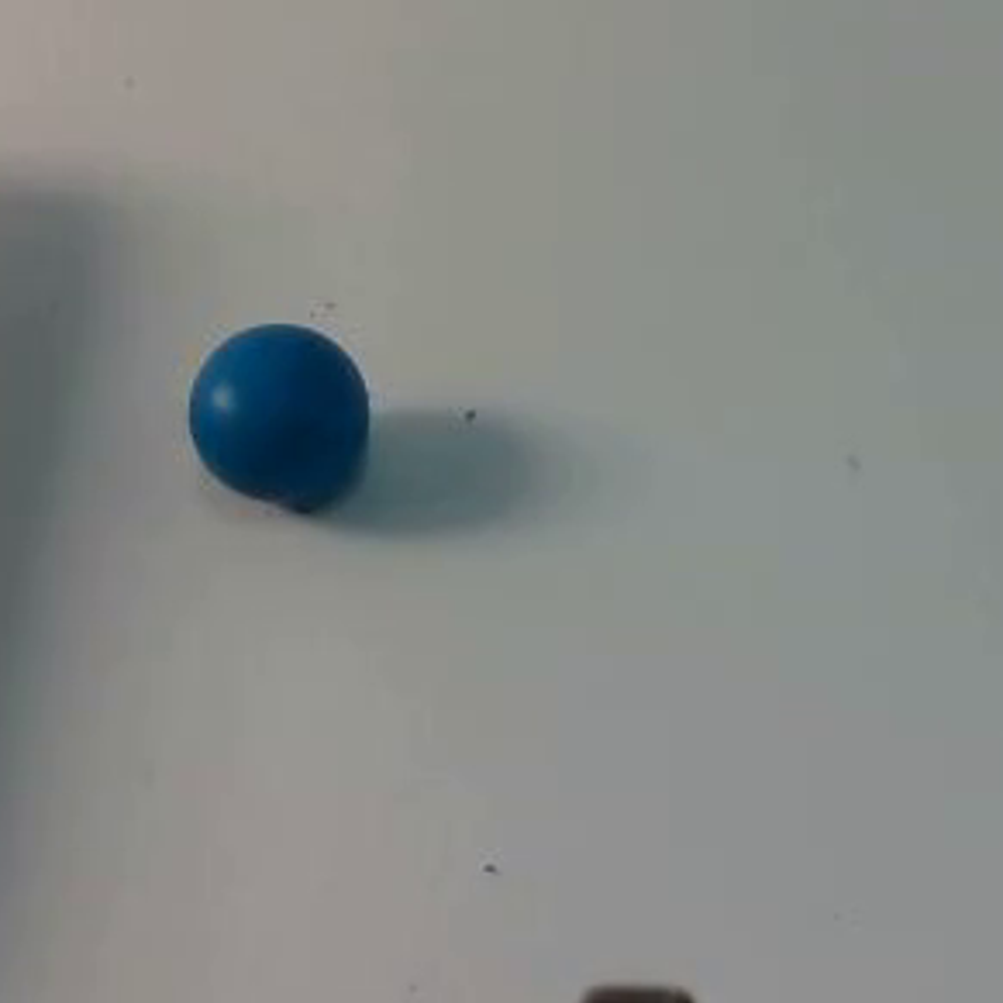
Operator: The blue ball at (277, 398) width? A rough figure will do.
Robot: 0.04 meters
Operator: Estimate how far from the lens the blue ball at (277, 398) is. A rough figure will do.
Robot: 0.49 meters
